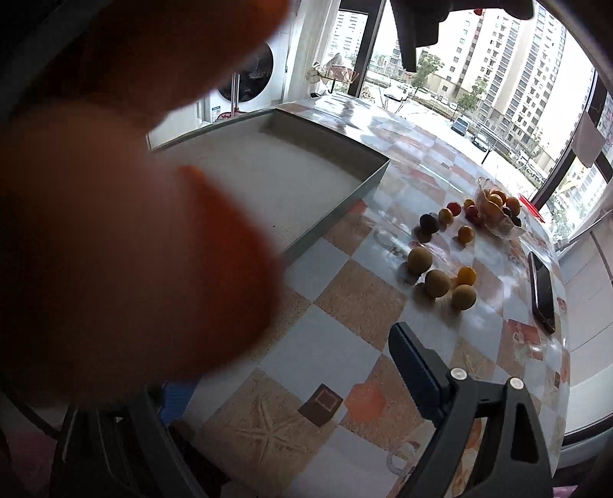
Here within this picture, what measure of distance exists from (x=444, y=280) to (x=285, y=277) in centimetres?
14.4

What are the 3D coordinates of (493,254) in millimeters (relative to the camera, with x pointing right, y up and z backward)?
(286, 12, -262)

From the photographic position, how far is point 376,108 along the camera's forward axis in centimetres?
55.0

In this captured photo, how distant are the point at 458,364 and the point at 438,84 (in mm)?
2743

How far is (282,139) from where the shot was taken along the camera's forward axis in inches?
12.67

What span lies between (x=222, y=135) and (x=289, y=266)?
0.224 m

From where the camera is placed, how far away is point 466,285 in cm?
19.0

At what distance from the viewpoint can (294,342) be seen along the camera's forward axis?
15.7cm

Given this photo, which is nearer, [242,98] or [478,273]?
[478,273]

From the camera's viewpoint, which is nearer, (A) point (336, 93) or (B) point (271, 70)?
(A) point (336, 93)

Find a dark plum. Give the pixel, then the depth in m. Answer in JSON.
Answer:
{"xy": [429, 223], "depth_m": 0.240}

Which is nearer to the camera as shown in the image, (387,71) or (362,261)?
(362,261)

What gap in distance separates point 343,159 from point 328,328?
24.4 centimetres

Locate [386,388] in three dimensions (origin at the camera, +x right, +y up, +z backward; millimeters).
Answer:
(62, -91, -145)

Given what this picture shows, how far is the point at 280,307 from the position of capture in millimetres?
171

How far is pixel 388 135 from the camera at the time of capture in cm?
42.5

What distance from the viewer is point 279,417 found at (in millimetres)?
124

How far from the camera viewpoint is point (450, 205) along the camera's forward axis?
0.281m
